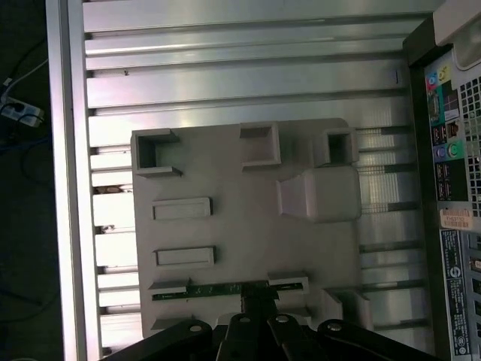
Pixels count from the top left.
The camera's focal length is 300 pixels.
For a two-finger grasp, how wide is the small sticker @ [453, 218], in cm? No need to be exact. About 2 cm.
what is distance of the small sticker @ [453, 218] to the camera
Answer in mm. The camera is 265 mm from the small sticker @ [453, 218].
